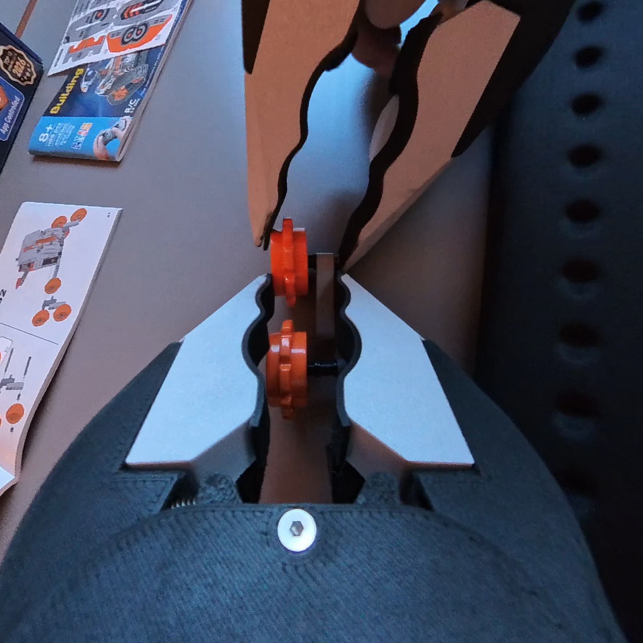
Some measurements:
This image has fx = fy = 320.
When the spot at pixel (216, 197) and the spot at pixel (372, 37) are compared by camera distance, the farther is the spot at pixel (216, 197).
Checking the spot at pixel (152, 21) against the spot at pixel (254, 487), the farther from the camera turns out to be the spot at pixel (152, 21).
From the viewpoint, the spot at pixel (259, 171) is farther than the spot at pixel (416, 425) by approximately 1.8 inches.
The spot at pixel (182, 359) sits 3.4 inches from the camera.
